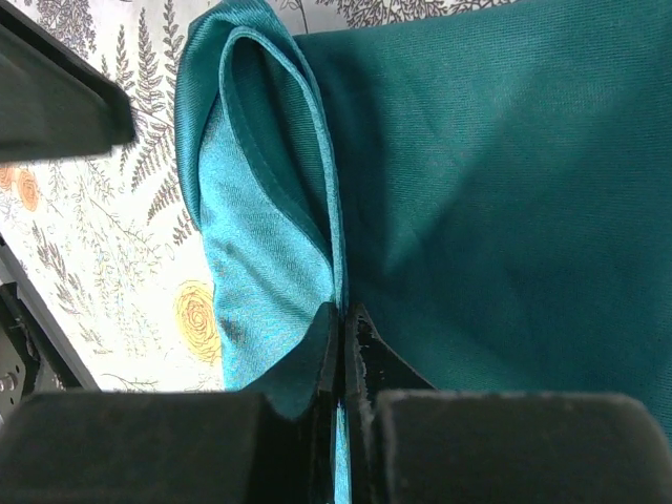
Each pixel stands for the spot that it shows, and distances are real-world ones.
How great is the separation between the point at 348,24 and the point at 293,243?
0.071 m

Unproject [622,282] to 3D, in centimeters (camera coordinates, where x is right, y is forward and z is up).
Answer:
(6.9, 10.7, -0.7)

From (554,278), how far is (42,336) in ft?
1.119

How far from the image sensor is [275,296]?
16.1cm

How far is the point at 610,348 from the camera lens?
0.362 feet

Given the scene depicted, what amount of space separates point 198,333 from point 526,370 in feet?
0.485

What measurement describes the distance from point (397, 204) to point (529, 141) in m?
0.042

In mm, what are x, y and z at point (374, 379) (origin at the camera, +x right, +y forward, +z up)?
(7, 84, -24)

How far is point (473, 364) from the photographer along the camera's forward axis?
0.133 meters

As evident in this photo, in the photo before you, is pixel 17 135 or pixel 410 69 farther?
pixel 410 69

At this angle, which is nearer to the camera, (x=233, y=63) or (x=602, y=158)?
(x=602, y=158)

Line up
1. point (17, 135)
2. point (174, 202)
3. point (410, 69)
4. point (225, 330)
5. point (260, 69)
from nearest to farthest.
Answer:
1. point (17, 135)
2. point (410, 69)
3. point (260, 69)
4. point (225, 330)
5. point (174, 202)

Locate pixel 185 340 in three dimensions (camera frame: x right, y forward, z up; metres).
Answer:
(-0.073, 0.222, -0.043)

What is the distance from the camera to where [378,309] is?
0.147 metres

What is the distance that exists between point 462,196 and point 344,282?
0.139 ft

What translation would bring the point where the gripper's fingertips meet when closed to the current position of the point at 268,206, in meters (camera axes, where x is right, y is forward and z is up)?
(-0.025, 0.005, 0.035)

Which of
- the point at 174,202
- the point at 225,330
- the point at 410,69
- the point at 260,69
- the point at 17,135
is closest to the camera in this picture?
the point at 17,135

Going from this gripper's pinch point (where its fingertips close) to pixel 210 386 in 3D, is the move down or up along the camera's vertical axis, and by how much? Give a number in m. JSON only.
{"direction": "down", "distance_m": 0.044}

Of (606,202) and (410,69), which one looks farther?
(410,69)

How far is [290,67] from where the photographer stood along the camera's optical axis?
135mm

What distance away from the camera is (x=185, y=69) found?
0.507 ft

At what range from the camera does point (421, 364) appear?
0.463 ft

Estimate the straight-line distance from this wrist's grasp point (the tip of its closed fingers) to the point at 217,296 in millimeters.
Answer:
57

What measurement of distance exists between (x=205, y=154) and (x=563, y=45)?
0.391ft

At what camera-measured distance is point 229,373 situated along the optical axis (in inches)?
7.30

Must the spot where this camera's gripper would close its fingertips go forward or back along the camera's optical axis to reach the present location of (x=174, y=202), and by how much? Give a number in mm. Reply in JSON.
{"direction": "forward", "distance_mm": 59}

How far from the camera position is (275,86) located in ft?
0.495
